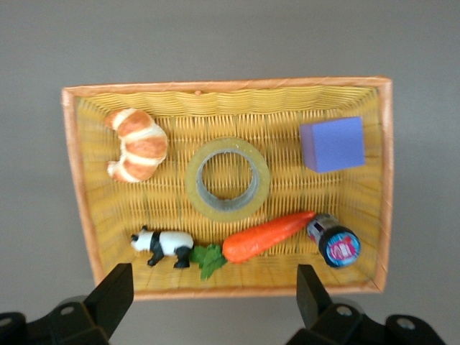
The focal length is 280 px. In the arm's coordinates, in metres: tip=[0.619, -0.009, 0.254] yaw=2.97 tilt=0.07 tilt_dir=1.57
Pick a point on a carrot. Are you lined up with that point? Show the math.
Carrot: pixel (246, 244)
Spot straight below the gripper: (223, 191)
Gap right in the image ≈ 0.032 m
Gap up in the image ≈ -0.069 m
Image right, in the arm's axes = (cos(yaw), sin(yaw)) = (cos(2.97), sin(2.97)) = (-0.985, 0.171)
Image up, in the arm's axes = (-sin(yaw), cos(yaw)) = (-0.171, -0.985)
Move = gap right × image right + gap up × image up = 0.032 × (-0.985, 0.171) + (-0.069) × (-0.171, -0.985) = (-0.020, 0.073) m
Target = tip + move = (0.619, -0.009) + (-0.020, 0.073) = (0.599, 0.064) m
Distance to move = √((-0.020)² + 0.073²) = 0.076 m
Lined up (within 0.02 m)? 0.076 ≥ 0.02, so no
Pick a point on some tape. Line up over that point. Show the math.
Tape: pixel (221, 210)
Spot straight below the gripper: (223, 191)
Gap right in the image ≈ -0.002 m
Gap up in the image ≈ -0.016 m
Image right, in the arm's axes = (cos(yaw), sin(yaw)) = (cos(2.97), sin(2.97)) = (-0.985, 0.171)
Image up, in the arm's axes = (-sin(yaw), cos(yaw)) = (-0.171, -0.985)
Move = gap right × image right + gap up × image up = -0.002 × (-0.985, 0.171) + (-0.016) × (-0.171, -0.985) = (0.005, 0.015) m
Target = tip + move = (0.619, -0.009) + (0.005, 0.015) = (0.624, 0.006) m
Distance to move = √(0.005² + 0.015²) = 0.016 m
Lined up before the move (within 0.02 m)? 0.016 < 0.02, so yes
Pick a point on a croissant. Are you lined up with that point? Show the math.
Croissant: pixel (142, 138)
Spot straight below the gripper: (223, 191)
Gap right in the image ≈ -0.098 m
Gap up in the image ≈ 0.081 m
Image right, in the arm's axes = (cos(yaw), sin(yaw)) = (cos(2.97), sin(2.97)) = (-0.985, 0.171)
Image up, in the arm's axes = (-sin(yaw), cos(yaw)) = (-0.171, -0.985)
Move = gap right × image right + gap up × image up = -0.098 × (-0.985, 0.171) + 0.081 × (-0.171, -0.985) = (0.083, -0.097) m
Target = tip + move = (0.619, -0.009) + (0.083, -0.097) = (0.702, -0.106) m
Distance to move = √(0.083² + (-0.097)²) = 0.128 m
Lined up (within 0.02 m)? 0.128 ≥ 0.02, so no
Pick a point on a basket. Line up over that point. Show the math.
Basket: pixel (262, 111)
Spot straight below the gripper: (223, 191)
Gap right in the image ≈ 0.057 m
Gap up in the image ≈ 0.114 m
Image right, in the arm's axes = (cos(yaw), sin(yaw)) = (cos(2.97), sin(2.97)) = (-0.985, 0.171)
Image up, in the arm's axes = (-sin(yaw), cos(yaw)) = (-0.171, -0.985)
Move = gap right × image right + gap up × image up = 0.057 × (-0.985, 0.171) + 0.114 × (-0.171, -0.985) = (-0.076, -0.103) m
Target = tip + move = (0.619, -0.009) + (-0.076, -0.103) = (0.543, -0.112) m
Distance to move = √((-0.076)² + (-0.103)²) = 0.128 m
Lined up before the move (within 0.02 m)? 0.128 ≥ 0.02, so no
